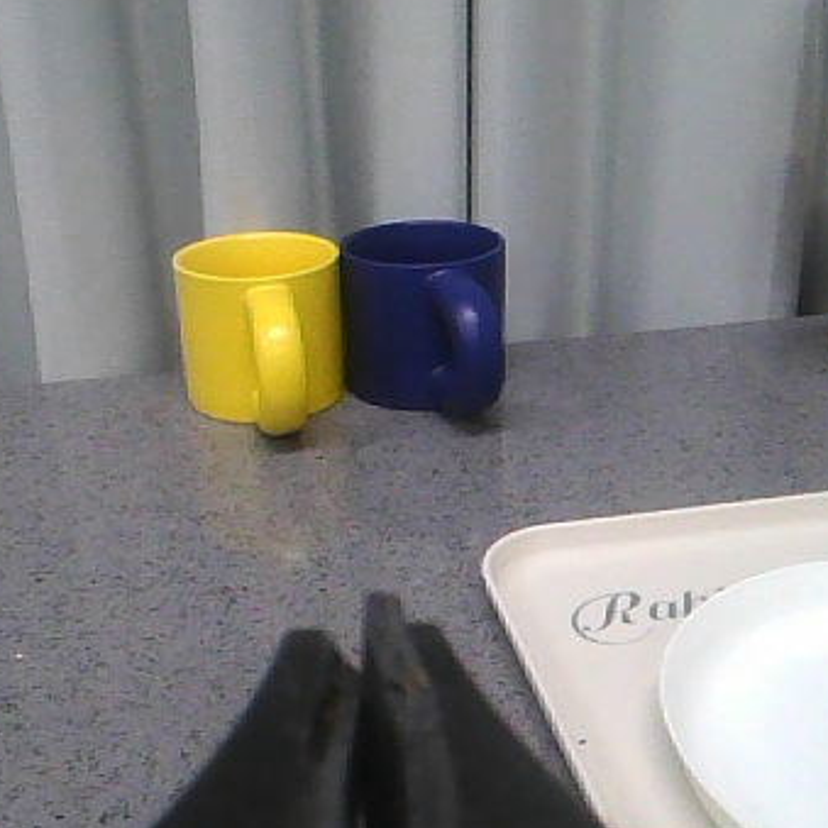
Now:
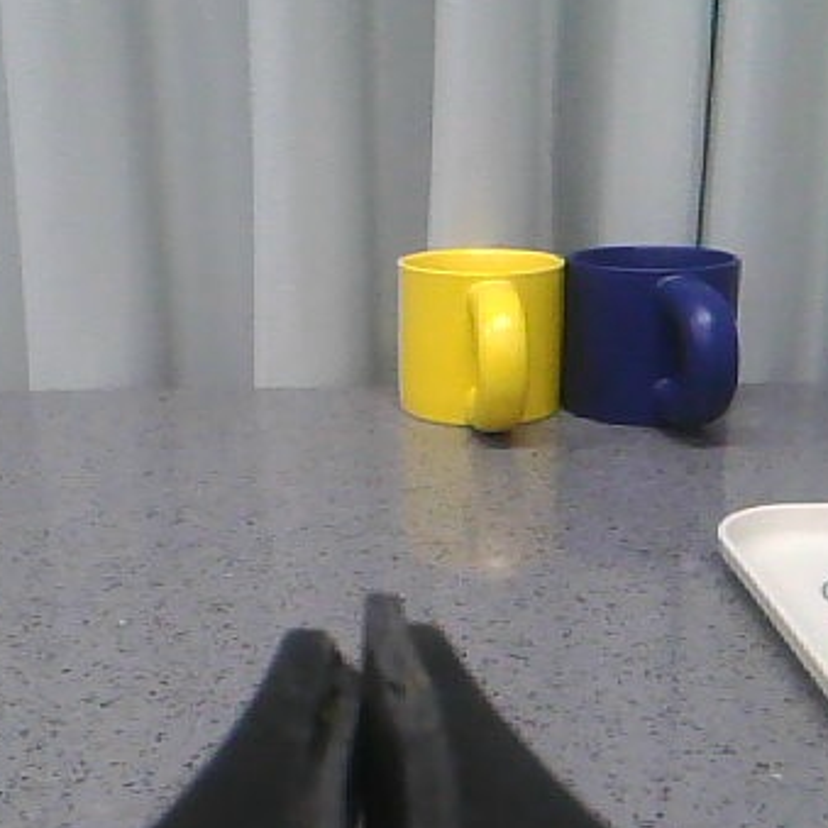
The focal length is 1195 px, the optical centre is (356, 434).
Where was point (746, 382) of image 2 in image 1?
[519, 345]
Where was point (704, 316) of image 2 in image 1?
[470, 313]
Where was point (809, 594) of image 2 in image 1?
[561, 626]
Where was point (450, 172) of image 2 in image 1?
[219, 156]
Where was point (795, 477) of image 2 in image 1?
[558, 468]
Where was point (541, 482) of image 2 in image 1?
[325, 496]
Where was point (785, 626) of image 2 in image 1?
[535, 684]
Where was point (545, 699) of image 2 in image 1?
hidden
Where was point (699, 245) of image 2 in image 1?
[469, 219]
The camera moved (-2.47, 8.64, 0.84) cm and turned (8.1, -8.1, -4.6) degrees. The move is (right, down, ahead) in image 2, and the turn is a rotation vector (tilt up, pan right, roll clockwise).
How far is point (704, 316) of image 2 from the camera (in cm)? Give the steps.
Match in image 1: (470, 313)
Lens distortion: small
With the camera's turn undone = (470, 313) rotated by (-8.1, 8.1, 4.6) degrees = (646, 498)
Disparity in y = 498 - 316 = 182 px
Pixels from centre = 498 - 434 = 64 px
Depth = (focal length * move down - pixels from centre * move ahead) / disparity = (1195 * 8.64 - 64 * 0.84) / 182 = (10324.8 - 53.76) / 182 = 10271.04 / 182 = 56.4 cm
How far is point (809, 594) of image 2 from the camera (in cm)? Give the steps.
Match in image 1: (561, 626)
Lens distortion: small
With the camera's turn undone = (561, 626) rotated by (-8.1, 8.1, 4.6) degrees = (727, 839)
Disparity in y = 839 - 594 = 245 px
Pixels from centre = 839 - 434 = 405 px
Depth = (focal length * move down - pixels from centre * move ahead) / disparity = (1195 * 8.64 - 405 * 0.84) / 245 = (10324.8 - 340.2) / 245 = 9984.6 / 245 = 40.8 cm
